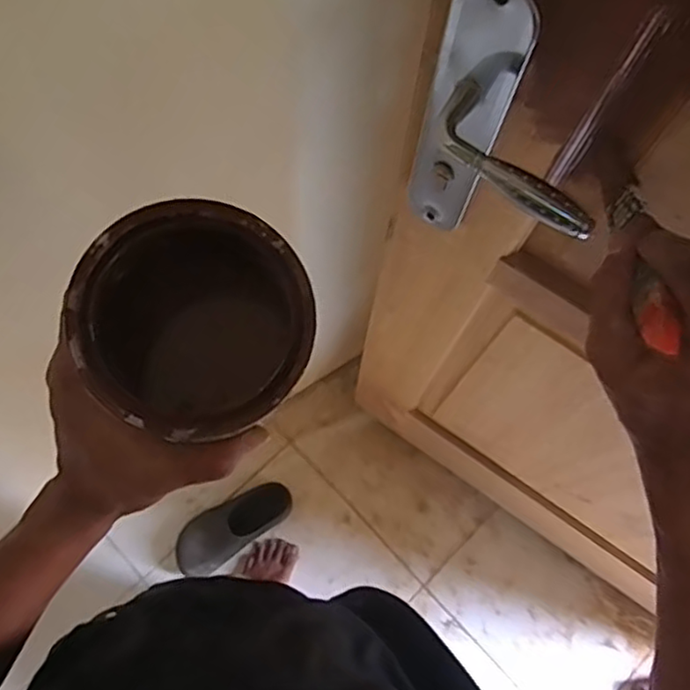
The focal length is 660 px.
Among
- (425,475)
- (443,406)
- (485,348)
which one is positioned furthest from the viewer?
(425,475)

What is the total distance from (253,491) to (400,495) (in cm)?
29.7

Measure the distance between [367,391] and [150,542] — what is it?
0.544 m

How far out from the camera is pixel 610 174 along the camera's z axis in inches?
15.69

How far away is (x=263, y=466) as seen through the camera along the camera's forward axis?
4.373 ft

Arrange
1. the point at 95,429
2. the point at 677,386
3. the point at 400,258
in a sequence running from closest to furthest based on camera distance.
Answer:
the point at 677,386 < the point at 95,429 < the point at 400,258

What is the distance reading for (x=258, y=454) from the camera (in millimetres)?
1336

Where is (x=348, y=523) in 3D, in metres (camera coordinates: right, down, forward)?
(0.008, 0.358, 1.317)

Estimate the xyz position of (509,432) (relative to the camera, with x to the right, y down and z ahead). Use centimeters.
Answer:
(22.7, 12.1, 90.6)

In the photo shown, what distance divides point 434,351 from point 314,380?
560 millimetres

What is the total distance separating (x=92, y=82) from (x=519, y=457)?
741mm

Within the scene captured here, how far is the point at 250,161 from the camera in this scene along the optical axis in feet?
1.964

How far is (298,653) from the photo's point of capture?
0.395 metres

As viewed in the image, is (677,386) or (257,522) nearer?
(677,386)

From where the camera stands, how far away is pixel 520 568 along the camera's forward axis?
130.5 centimetres

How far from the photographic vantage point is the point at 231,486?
1.315 metres

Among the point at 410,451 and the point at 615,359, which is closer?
the point at 615,359

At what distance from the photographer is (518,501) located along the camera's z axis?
1322 mm

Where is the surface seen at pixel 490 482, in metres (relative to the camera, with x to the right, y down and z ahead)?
(0.292, 0.276, 1.315)

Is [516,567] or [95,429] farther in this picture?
[516,567]

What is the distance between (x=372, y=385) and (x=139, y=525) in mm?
579

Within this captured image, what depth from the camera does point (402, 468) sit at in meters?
1.338

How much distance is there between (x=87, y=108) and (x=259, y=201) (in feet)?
0.630
